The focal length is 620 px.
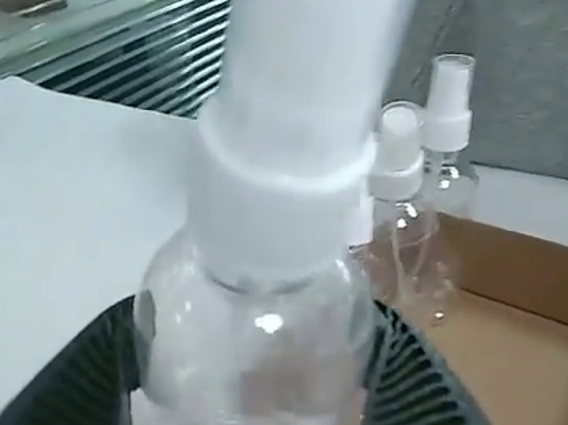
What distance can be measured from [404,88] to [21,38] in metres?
0.594

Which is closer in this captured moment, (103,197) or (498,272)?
(498,272)

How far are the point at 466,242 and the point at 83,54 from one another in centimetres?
74.5

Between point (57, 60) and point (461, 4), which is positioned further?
point (57, 60)

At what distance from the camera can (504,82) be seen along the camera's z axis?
1.626 feet

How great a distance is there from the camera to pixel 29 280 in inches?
17.82

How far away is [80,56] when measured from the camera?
0.942 metres

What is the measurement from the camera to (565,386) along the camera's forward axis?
1.165 ft

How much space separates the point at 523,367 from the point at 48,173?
447mm

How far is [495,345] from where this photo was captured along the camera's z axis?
38.2 centimetres

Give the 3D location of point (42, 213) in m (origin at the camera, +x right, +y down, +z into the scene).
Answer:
(-0.211, 0.001, 0.527)

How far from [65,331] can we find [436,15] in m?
0.362

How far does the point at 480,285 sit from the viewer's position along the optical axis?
1.354 feet

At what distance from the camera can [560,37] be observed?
463mm

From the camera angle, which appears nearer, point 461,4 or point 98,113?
point 461,4

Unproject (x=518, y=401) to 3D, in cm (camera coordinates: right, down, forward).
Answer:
(12.7, 10.3, 34.8)

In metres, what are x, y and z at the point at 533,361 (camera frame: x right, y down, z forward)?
(0.144, 0.087, 0.371)

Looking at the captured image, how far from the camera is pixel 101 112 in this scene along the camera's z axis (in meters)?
0.700

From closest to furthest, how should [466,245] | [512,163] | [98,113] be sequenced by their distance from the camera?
[466,245], [512,163], [98,113]

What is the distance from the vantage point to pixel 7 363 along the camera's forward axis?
38.4 centimetres

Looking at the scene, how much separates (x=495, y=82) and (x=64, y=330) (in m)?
0.373

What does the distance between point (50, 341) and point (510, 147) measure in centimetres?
38.8

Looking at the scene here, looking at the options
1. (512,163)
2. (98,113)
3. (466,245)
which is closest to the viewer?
(466,245)
